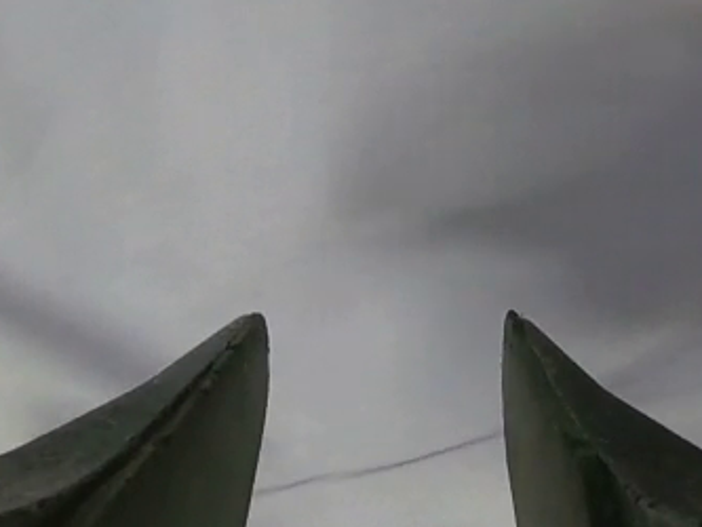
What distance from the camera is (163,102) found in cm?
19.7

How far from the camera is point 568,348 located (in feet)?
0.637

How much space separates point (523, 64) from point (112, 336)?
0.128 metres

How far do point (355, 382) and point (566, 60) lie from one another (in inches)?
3.73

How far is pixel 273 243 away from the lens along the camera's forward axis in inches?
8.00

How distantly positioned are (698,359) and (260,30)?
125 millimetres

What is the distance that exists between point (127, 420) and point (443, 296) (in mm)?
110

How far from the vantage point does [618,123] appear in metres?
0.172

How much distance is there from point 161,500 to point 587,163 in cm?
12.1

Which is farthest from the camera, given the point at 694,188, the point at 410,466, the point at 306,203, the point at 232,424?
the point at 410,466

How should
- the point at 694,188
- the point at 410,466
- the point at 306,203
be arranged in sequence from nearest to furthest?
the point at 694,188 < the point at 306,203 < the point at 410,466

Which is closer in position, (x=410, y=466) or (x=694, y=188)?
(x=694, y=188)

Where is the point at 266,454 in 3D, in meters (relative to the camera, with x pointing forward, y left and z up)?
(0.227, 0.022, -0.051)

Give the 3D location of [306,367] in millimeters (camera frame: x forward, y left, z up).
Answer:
(214, 11, -26)

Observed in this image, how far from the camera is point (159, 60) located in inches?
7.61

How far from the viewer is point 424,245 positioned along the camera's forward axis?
19.4cm

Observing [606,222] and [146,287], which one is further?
[146,287]

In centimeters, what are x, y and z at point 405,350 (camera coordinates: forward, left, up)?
(20.5, -1.4, -2.1)

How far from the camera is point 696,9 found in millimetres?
160

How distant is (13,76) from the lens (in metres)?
0.204

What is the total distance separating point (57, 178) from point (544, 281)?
0.122 meters

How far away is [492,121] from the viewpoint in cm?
17.9

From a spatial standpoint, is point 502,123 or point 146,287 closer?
point 502,123
